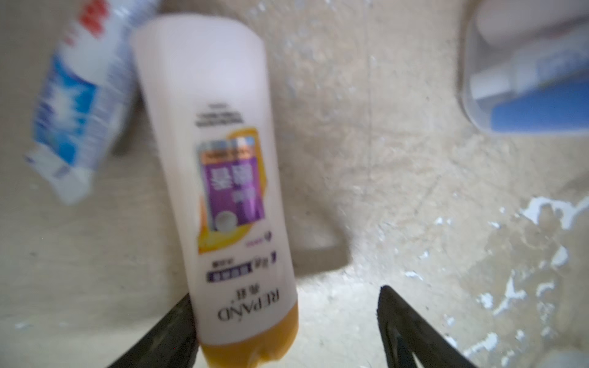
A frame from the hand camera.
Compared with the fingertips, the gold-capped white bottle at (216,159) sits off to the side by 2.4 centimeters left.
